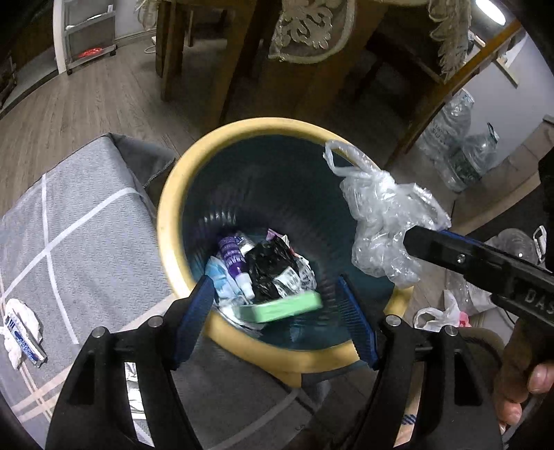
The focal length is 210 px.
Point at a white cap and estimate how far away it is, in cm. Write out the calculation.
Pixel: (243, 280)
Endpoints: (239, 274), (253, 298)
Apparent size = √((253 - 239)² + (298 - 274)²) = 28 px
True size ≈ 4.3 cm
Depth = focal length · true size / apparent size = 210 · 4.3 / 28 = 32.2 cm
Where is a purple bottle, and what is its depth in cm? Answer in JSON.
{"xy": [231, 255], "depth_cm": 34.2}
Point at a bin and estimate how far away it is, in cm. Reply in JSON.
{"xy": [255, 175], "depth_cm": 28.0}
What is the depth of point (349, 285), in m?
0.105
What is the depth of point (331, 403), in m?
0.347
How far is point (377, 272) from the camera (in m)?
0.126
